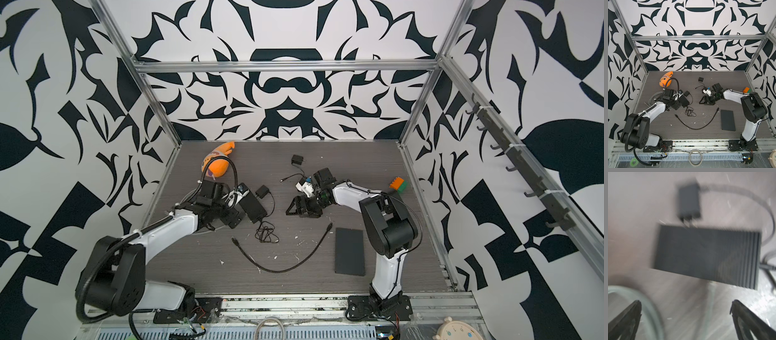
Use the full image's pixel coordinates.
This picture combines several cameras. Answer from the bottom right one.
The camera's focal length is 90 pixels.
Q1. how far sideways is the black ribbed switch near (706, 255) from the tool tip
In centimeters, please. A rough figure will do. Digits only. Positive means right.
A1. +3

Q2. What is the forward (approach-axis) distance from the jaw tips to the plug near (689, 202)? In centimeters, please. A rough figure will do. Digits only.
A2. 10

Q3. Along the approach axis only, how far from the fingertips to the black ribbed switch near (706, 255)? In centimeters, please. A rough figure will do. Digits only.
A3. 5

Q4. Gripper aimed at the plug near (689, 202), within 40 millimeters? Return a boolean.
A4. false

